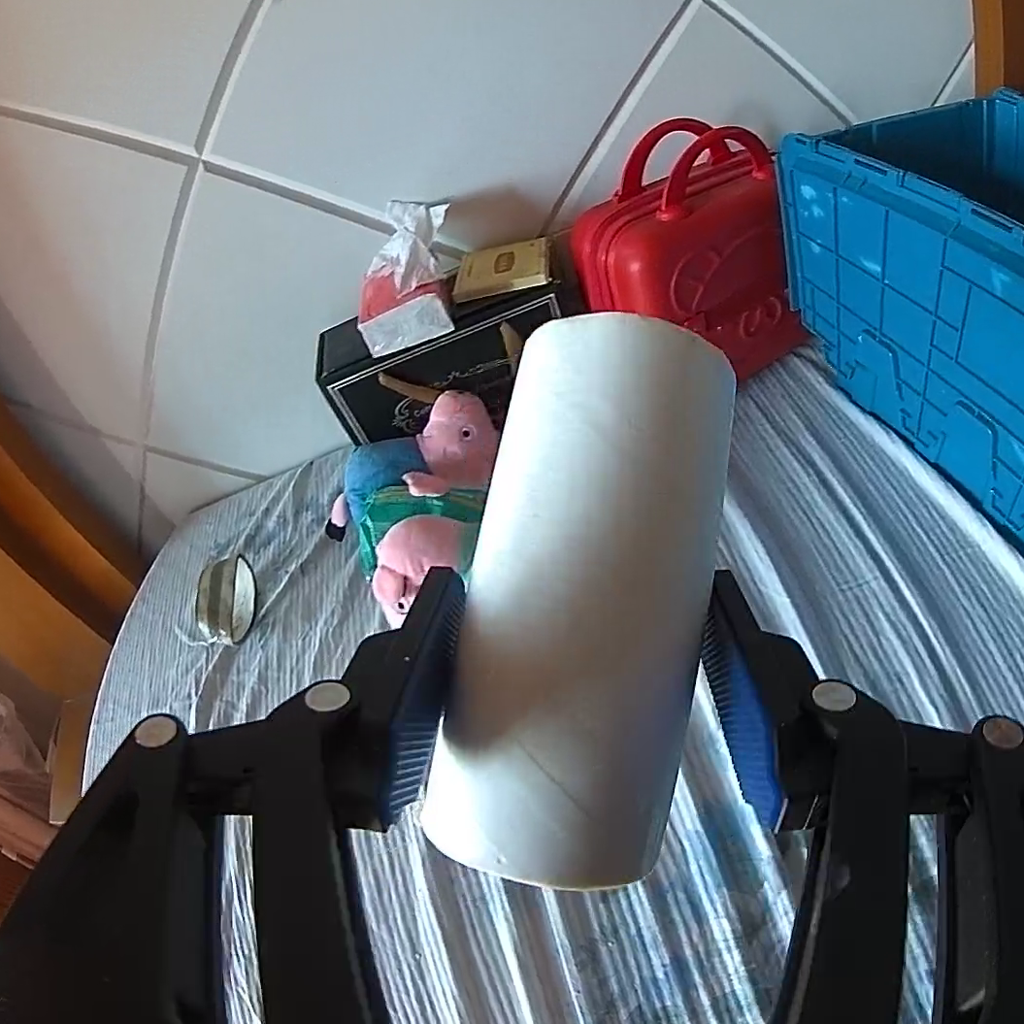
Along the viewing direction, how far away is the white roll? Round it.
About 4 in
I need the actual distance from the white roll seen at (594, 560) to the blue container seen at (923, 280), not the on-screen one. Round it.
About 16 in
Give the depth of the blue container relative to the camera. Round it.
About 15 in
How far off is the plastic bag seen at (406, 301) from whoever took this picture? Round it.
About 21 in
